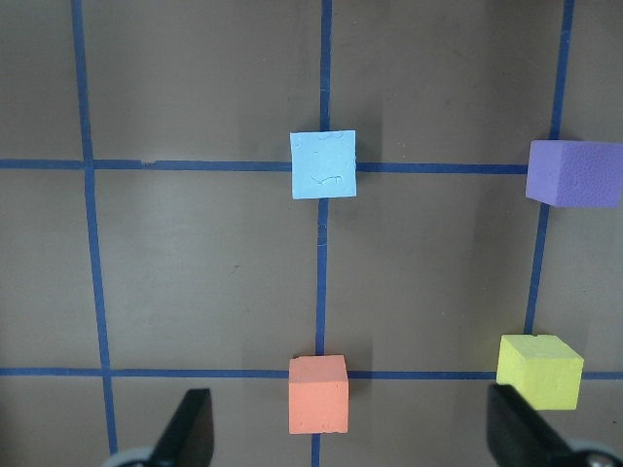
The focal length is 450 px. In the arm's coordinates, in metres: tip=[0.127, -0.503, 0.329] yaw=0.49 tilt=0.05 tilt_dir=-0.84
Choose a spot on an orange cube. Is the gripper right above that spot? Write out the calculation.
Orange cube: at (318, 394)
Going straight down, the gripper lands at: (321, 239)
Error right in the picture ~ -0.008 m
Error up in the picture ~ -0.155 m
Picture right, in the arm's axes = (cos(yaw), sin(yaw)) = (cos(0.49), sin(0.49)) = (0.882, 0.471)
Picture up, in the arm's axes = (-sin(yaw), cos(yaw)) = (-0.471, 0.882)
Move = error right * picture right + error up * picture up = -0.008 * (0.882, 0.471) + (-0.155) * (-0.471, 0.882) = (0.066, -0.140) m
Target = tip + move = (0.127, -0.503) + (0.066, -0.140) = (0.193, -0.643) m
Distance to move = sqrt(0.066**2 + (-0.140)**2) = 0.155 m
Lined up (within 0.02 m)? 0.155 >= 0.02, so no
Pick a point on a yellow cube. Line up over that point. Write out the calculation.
Yellow cube: at (537, 370)
Going straight down, the gripper lands at: (321, 239)
Error right in the picture ~ 0.218 m
Error up in the picture ~ -0.133 m
Picture right, in the arm's axes = (cos(yaw), sin(yaw)) = (cos(0.49), sin(0.49)) = (0.882, 0.471)
Picture up, in the arm's axes = (-sin(yaw), cos(yaw)) = (-0.471, 0.882)
Move = error right * picture right + error up * picture up = 0.218 * (0.882, 0.471) + (-0.133) * (-0.471, 0.882) = (0.255, -0.015) m
Target = tip + move = (0.127, -0.503) + (0.255, -0.015) = (0.382, -0.518) m
Distance to move = sqrt(0.255**2 + (-0.015)**2) = 0.255 m
Already lined up (within 0.02 m)? 0.255 >= 0.02, so no
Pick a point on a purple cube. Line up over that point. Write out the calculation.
Purple cube: at (574, 174)
Going straight down, the gripper lands at: (321, 239)
Error right in the picture ~ 0.232 m
Error up in the picture ~ 0.065 m
Picture right, in the arm's axes = (cos(yaw), sin(yaw)) = (cos(0.49), sin(0.49)) = (0.882, 0.471)
Picture up, in the arm's axes = (-sin(yaw), cos(yaw)) = (-0.471, 0.882)
Move = error right * picture right + error up * picture up = 0.232 * (0.882, 0.471) + 0.065 * (-0.471, 0.882) = (0.174, 0.167) m
Target = tip + move = (0.127, -0.503) + (0.174, 0.167) = (0.301, -0.336) m
Distance to move = sqrt(0.174**2 + 0.167**2) = 0.241 m
Already lined up (within 0.02 m)? 0.241 >= 0.02, so no
